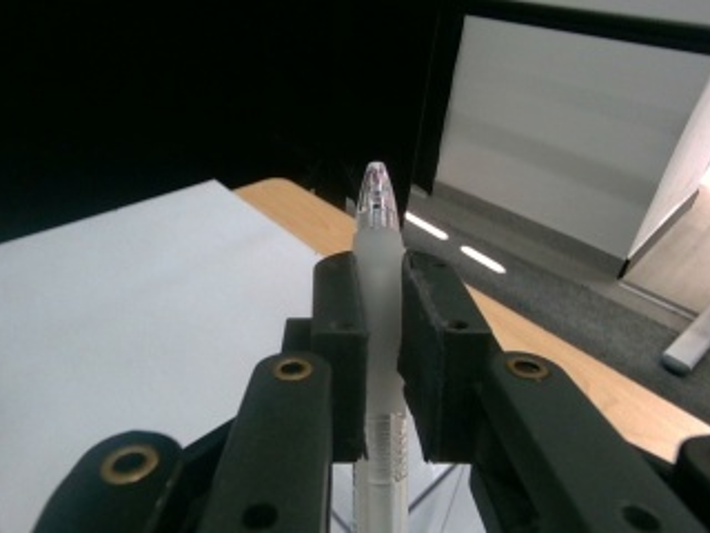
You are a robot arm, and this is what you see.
1. Depth reading at pixel (518, 189), in centimeters? Number only.
169
2. Not the pixel distance, the real one: how far is pixel (240, 245) from pixel (515, 81), in centimeters? Number only.
135
3. What distance is there between pixel (660, 389) and pixel (631, 61), in centimeters? Number only.
86
4. Quick one: pixel (240, 245) nearer the lens than pixel (631, 61)? (yes/no)
yes
5. How far is pixel (660, 389) from where the picture was taken, in centimeters? Number only.
121
6. the depth at pixel (515, 81), in centimeters? Number only.
154
7. How much distance separates the camera from pixel (629, 356), in centimeters? Number only.
130
